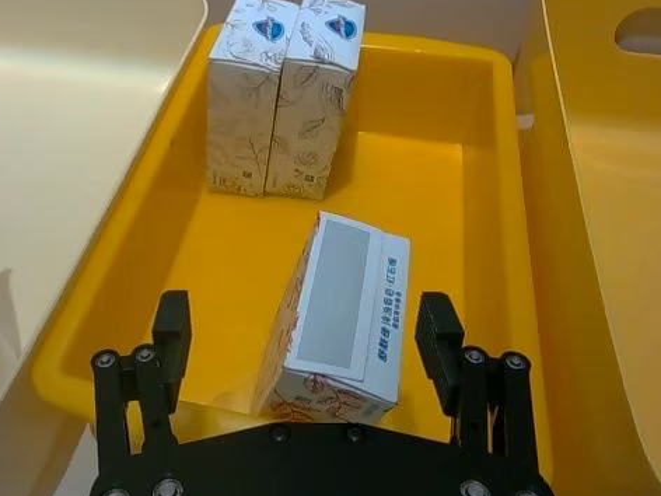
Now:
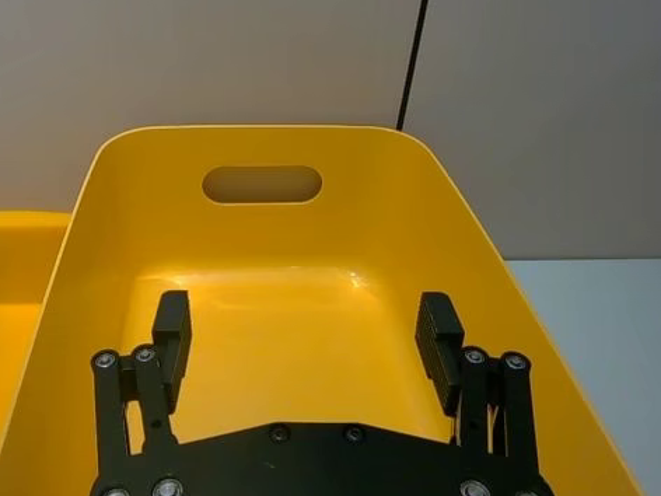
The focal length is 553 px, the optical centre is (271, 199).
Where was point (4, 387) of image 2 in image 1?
[388, 211]
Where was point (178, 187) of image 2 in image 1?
[590, 27]
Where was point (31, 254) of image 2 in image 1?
[419, 83]
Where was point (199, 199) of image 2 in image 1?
[608, 44]
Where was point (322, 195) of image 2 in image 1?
out of view
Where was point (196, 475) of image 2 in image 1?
on the gripper
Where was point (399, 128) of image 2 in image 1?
out of view
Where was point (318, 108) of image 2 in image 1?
out of view
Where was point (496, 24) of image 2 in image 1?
out of view
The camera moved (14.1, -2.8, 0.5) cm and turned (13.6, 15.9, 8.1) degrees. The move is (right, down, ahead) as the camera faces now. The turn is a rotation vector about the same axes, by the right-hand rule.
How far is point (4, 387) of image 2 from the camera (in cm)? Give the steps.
Match in image 1: (388, 211)
Lens distortion: small
Corrected for the turn = (388, 211) rotated by (-13.6, -15.9, -8.1) degrees = (244, 338)
Disparity in x = 244 - 4 = 240 px
Pixels from centre = 244 - 271 = -27 px
Depth = (focal length * move right - pixels from centre * move ahead) / disparity = (553 * 14.1 - (-27) * 0.5) / 240 = (7797.3 - (-13.5)) / 240 = 7810.8 / 240 = 32.5 cm
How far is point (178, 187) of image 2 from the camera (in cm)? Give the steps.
Match in image 1: (590, 27)
Lens distortion: small
Corrected for the turn = (590, 27) rotated by (-13.6, -15.9, -8.1) degrees = (386, 147)
Disparity in x = 386 - 178 = 208 px
Pixels from centre = 386 - 271 = 115 px
Depth = (focal length * move right - pixels from centre * move ahead) / disparity = (553 * 14.1 - 115 * 0.5) / 208 = (7797.3 - 57.5) / 208 = 7739.8 / 208 = 37.2 cm
